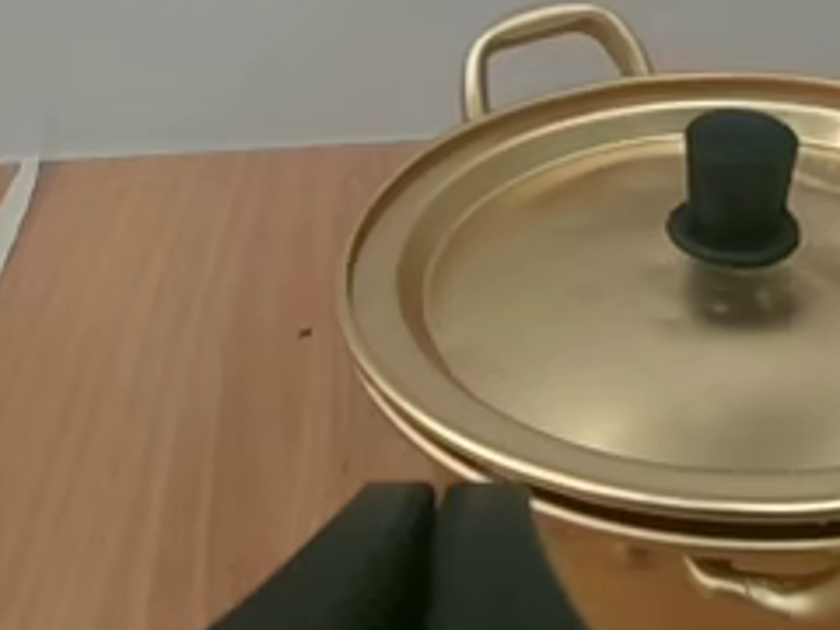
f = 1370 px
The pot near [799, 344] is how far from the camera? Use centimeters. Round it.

26 centimeters

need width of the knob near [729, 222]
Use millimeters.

20 millimeters

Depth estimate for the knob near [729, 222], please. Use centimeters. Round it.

28 centimeters

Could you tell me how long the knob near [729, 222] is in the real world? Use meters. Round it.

0.03 meters

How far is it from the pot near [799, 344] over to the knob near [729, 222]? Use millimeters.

31 millimeters

